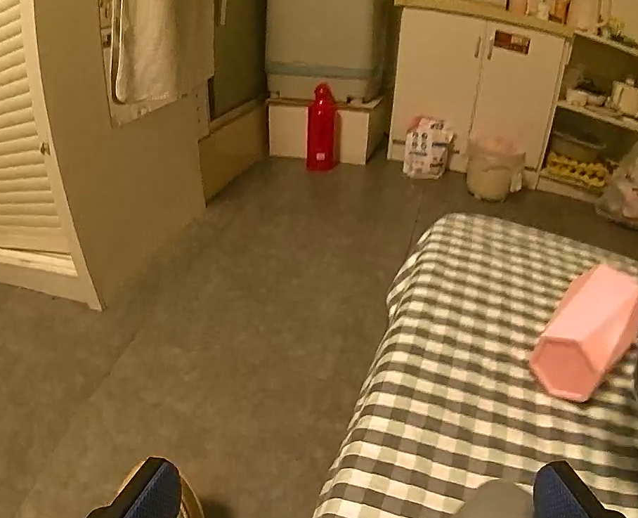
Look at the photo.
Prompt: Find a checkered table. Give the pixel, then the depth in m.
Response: (x=485, y=295), 0.33 m

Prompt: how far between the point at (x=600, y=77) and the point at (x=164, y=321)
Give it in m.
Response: about 2.10 m

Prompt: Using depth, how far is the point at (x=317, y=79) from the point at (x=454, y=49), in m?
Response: about 0.60 m

